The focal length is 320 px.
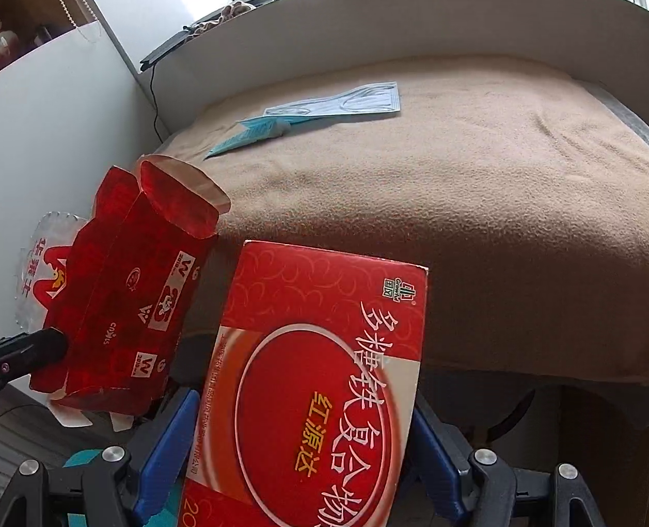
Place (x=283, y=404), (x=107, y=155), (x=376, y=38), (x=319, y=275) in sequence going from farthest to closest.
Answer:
1. (x=107, y=155)
2. (x=376, y=38)
3. (x=319, y=275)
4. (x=283, y=404)

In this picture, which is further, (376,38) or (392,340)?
(376,38)

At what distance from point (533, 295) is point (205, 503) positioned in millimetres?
187

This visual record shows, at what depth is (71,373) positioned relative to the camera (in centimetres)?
12.9

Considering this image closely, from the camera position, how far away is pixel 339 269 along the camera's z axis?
0.12m

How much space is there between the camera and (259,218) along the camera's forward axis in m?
0.21

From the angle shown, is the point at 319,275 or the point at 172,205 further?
the point at 172,205

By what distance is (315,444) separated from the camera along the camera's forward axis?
0.292 feet

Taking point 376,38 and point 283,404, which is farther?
point 376,38

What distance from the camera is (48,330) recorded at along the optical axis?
118 mm

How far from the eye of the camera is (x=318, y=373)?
101 mm

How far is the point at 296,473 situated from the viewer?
3.33 inches

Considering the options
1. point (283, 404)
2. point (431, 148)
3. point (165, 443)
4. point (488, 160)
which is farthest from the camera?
point (431, 148)

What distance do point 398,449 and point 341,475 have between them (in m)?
0.02

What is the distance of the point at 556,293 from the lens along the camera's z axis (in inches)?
5.65

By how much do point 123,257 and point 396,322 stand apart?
0.14 m

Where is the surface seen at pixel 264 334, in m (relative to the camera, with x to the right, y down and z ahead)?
(-0.022, 0.025, 0.111)

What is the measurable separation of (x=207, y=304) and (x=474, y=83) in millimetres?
378

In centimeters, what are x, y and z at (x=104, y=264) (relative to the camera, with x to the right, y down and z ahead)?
(-11.6, -0.3, 14.0)

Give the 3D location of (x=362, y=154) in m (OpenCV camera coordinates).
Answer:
(0.029, -0.082, 0.228)

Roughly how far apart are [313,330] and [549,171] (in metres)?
0.19

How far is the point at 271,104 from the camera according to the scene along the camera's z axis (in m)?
0.44

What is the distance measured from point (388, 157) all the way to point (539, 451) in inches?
30.75
